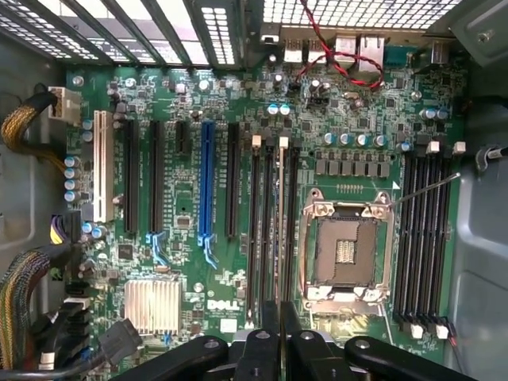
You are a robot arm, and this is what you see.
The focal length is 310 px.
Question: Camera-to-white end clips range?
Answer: 23.4 cm.

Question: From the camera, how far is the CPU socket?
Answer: Estimated at 25.9 cm.

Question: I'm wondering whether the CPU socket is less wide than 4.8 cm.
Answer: No.

